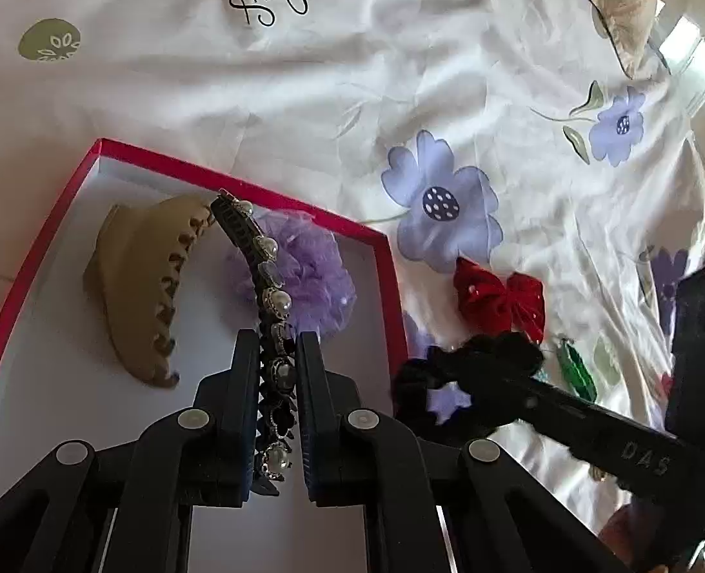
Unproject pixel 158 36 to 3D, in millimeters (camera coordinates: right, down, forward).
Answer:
(-156, -210, 256)

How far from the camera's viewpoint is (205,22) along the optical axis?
28.0 centimetres

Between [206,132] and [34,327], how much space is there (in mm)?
186

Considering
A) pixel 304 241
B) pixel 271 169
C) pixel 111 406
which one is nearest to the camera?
pixel 111 406

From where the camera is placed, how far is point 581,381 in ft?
1.141

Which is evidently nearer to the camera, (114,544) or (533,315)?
(114,544)

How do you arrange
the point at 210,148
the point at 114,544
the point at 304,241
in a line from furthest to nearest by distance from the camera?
the point at 210,148, the point at 304,241, the point at 114,544

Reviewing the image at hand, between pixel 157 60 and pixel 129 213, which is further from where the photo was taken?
pixel 157 60

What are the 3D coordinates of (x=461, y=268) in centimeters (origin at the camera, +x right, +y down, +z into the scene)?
(9.6, -1.4, 33.8)

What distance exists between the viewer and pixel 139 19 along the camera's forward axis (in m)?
0.249

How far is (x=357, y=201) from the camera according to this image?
323 mm

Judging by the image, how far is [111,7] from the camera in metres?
0.237

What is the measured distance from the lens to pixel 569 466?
0.966 ft

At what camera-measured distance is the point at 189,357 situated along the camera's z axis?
0.187 m

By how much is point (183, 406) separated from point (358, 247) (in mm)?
167

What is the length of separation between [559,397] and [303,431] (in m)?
0.111

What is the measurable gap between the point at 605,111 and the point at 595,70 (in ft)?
0.264

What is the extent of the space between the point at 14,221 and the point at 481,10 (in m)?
0.505

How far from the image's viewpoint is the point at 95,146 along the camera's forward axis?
188 mm

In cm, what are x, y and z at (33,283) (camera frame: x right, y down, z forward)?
(-15.2, 0.3, 14.6)

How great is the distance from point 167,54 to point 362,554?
14.81 inches

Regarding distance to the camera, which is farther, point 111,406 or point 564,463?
point 564,463

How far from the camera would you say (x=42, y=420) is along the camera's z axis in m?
0.127
